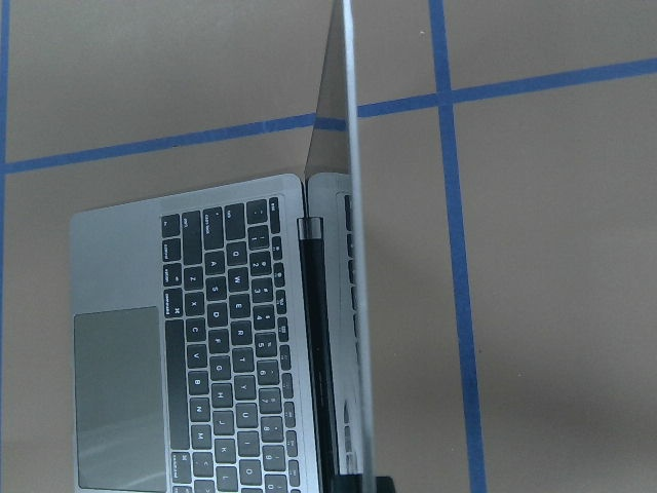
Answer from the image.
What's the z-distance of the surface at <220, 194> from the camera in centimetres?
Depth: 37.0cm.

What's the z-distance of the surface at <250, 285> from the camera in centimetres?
Depth: 35.3cm.

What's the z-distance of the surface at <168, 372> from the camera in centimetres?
Depth: 36.4cm.

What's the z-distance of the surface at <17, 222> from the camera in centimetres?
Depth: 42.6cm.

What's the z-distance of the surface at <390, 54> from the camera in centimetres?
Depth: 35.2cm.

